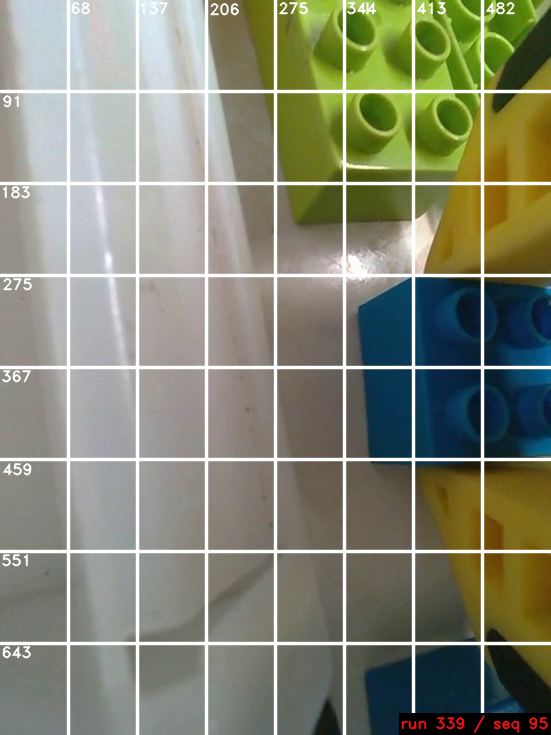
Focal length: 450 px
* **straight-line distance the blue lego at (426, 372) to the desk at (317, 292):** 0.03 meters
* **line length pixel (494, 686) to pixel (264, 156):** 0.10 meters
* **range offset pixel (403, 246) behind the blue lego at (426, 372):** 0.03 meters
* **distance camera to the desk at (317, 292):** 0.09 meters
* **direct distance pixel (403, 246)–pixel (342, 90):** 0.04 meters
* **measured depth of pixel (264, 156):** 0.09 meters
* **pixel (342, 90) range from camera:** 0.08 meters
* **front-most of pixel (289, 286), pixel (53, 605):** pixel (53, 605)
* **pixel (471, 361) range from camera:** 0.08 meters
